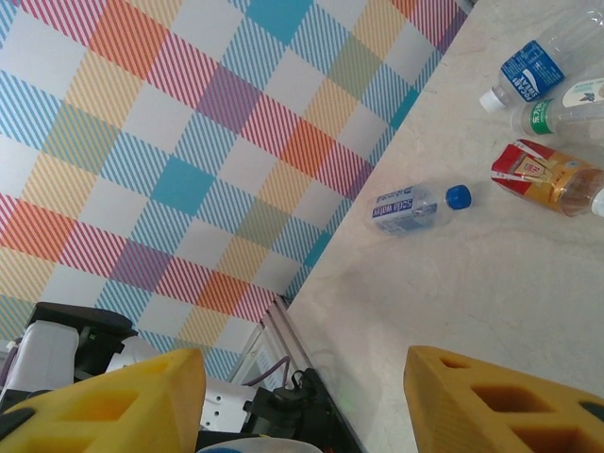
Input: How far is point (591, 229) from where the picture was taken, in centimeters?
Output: 38.1 centimeters.
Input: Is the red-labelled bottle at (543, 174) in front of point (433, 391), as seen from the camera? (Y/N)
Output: N.
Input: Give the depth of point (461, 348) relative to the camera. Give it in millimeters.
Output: 443 millimeters.
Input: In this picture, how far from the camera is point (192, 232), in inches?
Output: 27.8 inches.
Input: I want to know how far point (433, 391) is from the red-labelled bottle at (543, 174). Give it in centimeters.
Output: 39.5 centimeters.
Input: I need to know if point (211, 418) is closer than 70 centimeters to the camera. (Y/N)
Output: Y.
